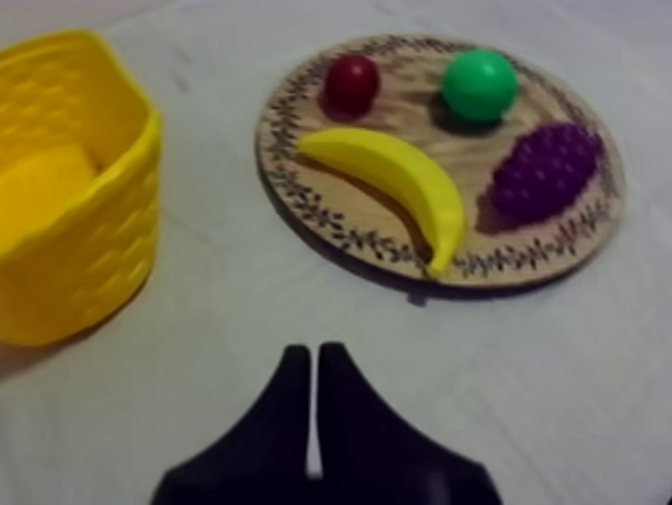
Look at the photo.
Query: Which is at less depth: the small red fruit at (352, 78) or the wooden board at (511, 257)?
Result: the wooden board
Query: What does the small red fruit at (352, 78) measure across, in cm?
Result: 4.6 cm
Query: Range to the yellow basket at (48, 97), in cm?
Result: 40.4 cm
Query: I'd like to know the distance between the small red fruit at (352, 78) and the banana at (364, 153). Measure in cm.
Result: 8.8 cm
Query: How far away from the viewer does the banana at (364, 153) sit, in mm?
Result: 375 mm
